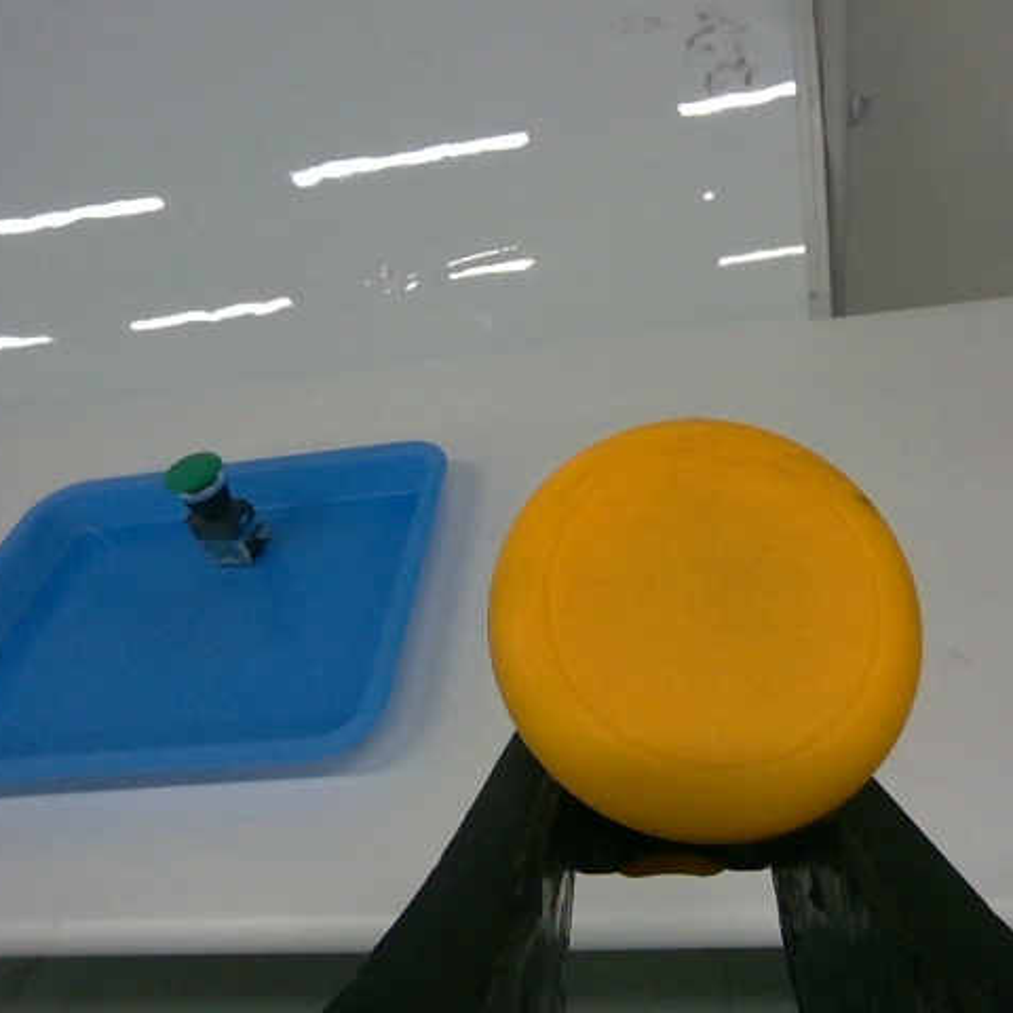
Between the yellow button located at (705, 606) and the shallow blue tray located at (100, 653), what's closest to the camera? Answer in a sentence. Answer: I'd say the yellow button.
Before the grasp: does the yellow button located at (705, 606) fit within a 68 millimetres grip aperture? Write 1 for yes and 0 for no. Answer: 1
